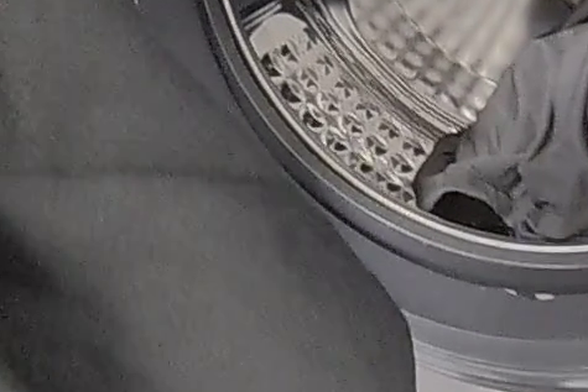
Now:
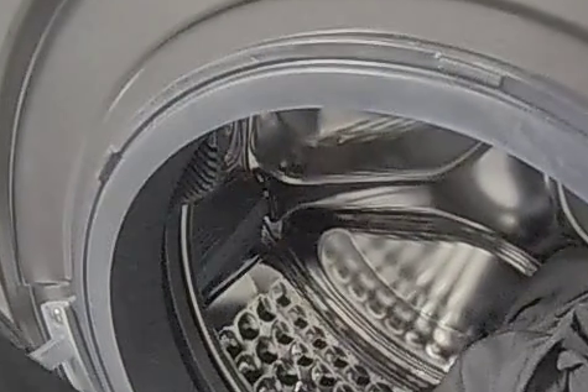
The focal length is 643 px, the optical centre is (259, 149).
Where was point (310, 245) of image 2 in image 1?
out of view
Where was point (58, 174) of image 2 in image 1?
out of view
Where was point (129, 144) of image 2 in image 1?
out of view
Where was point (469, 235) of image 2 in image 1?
out of view
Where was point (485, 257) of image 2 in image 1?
out of view
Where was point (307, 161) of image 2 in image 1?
out of view
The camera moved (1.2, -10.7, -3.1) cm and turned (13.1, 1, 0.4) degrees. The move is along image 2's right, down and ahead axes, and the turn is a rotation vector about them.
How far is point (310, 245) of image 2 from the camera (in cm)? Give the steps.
Match in image 1: out of view, so can't triangulate
Depth by eye ≈ 62.8 cm
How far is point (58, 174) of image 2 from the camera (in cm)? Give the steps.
Match in image 1: out of view, so can't triangulate
Depth by eye ≈ 31.5 cm
